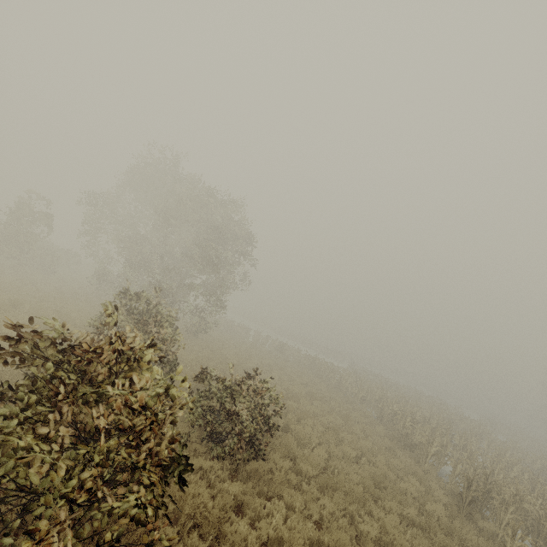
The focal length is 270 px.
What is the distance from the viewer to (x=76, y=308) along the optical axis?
17.8 meters

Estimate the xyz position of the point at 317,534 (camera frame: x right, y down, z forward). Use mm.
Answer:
(1025, 6082, 6371)

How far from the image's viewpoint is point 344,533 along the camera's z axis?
6.50 meters

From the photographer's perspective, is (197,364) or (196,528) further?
(197,364)

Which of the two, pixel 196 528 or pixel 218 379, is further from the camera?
pixel 218 379

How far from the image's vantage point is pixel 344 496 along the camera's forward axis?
26.7 ft

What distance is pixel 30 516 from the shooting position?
14.3 ft

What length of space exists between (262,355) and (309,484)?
59.7 feet

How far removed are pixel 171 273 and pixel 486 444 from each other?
25.8m

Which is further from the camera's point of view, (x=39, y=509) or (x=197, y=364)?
(x=197, y=364)

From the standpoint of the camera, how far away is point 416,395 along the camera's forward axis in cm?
3366

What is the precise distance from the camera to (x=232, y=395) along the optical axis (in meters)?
7.77

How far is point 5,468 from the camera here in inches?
123

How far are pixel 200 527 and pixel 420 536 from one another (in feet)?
20.9

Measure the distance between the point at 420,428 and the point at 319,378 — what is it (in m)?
10.5

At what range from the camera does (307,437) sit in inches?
461

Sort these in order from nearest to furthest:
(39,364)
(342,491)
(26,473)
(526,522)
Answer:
(26,473) → (39,364) → (342,491) → (526,522)

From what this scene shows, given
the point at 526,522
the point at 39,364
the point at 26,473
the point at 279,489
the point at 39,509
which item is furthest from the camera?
the point at 526,522

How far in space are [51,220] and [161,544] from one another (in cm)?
2524

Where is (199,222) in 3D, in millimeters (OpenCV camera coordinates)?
(-5584, -3841, 20656)
